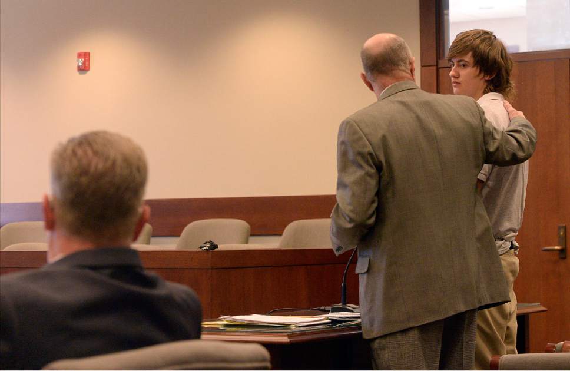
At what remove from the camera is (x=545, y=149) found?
10.5 meters

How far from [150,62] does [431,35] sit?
124 inches

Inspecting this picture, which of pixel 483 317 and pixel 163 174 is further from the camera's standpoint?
pixel 163 174

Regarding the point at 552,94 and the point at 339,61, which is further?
the point at 339,61

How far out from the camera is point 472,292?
420 centimetres

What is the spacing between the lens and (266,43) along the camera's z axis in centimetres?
1289

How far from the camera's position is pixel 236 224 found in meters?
10.6

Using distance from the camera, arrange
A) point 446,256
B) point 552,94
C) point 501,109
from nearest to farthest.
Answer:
point 446,256, point 501,109, point 552,94

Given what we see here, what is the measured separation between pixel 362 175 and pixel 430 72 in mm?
7506

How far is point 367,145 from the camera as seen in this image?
4.16m

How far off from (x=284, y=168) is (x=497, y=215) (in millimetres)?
7837

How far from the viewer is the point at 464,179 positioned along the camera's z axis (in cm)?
428

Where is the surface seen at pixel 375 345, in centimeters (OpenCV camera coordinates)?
(25, 45, 412)

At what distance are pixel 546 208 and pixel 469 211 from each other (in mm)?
6246

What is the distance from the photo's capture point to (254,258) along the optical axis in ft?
22.3

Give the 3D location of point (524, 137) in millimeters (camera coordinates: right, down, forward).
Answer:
(745, -149, 4543)

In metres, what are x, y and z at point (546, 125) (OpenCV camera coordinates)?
(1.88, -0.43, 10.51)

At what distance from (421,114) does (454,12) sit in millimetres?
7346

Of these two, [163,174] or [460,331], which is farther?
[163,174]

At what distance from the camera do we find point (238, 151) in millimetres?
12953

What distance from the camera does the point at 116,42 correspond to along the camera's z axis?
1389 centimetres

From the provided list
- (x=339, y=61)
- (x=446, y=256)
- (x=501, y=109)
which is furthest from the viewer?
(x=339, y=61)

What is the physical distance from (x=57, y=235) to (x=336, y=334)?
1.92m
